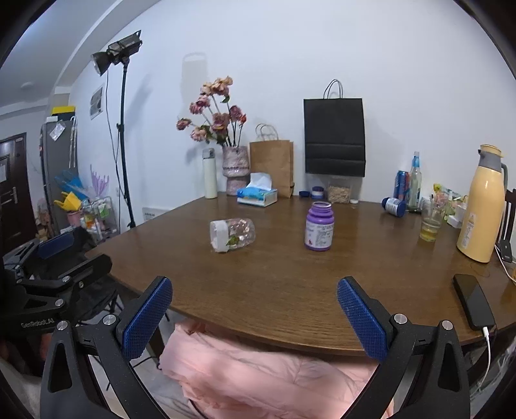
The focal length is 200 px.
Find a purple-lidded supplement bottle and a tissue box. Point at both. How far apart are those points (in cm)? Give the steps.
Purple-lidded supplement bottle: pixel (318, 231), depth ≈ 40.2 cm
Tissue box: pixel (269, 197), depth ≈ 76.6 cm
Offset in the image plane ≈ 13.5 cm
Depth offset = 76.6 − 40.2 = 36.4 cm
Distance = √(offset in the image plane² + depth offset²) = √(13.5² + 36.4²) = 38.8 cm
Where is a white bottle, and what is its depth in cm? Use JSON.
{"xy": [208, 153], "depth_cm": 84.3}
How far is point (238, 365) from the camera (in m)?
0.206
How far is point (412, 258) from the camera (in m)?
0.344
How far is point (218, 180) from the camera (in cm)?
107.0
